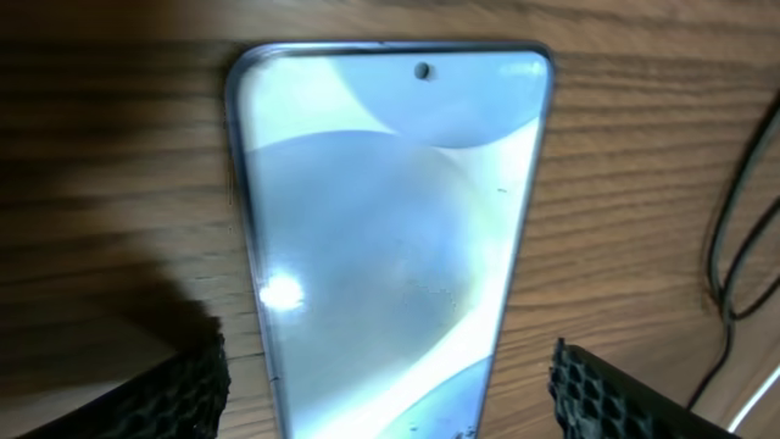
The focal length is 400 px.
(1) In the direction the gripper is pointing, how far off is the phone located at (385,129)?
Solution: About 1.1 centimetres.
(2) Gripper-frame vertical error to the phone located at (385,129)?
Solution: 5.3 centimetres up.
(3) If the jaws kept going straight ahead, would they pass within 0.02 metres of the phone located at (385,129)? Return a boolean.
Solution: False
